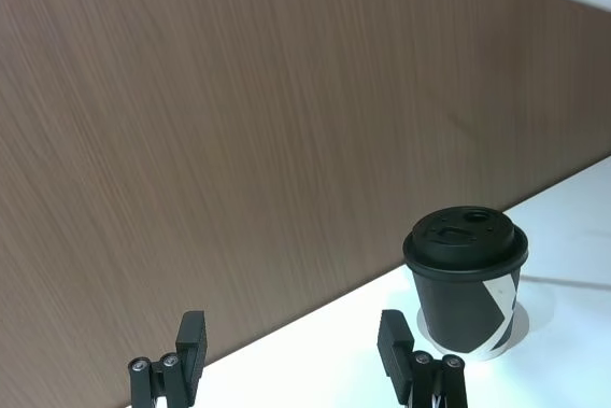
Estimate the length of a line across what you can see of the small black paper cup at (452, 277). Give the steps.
Physical size: about 7.8 cm
Opposite edges: (411, 269), (516, 291)
Size in the image = sqrt((516 - 411)^2 + (291 - 269)^2) = 107 px
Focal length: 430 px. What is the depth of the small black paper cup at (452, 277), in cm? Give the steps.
Distance from the camera = focal length * physical size / size in the image = 430 * 7.8 / 107 = 31.3 cm
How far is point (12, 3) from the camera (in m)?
0.28
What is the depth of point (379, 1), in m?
0.39
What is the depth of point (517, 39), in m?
0.47
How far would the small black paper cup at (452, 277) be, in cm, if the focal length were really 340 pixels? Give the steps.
Distance from the camera = focal length * physical size / size in the image = 340 * 7.8 / 107 = 24.8 cm
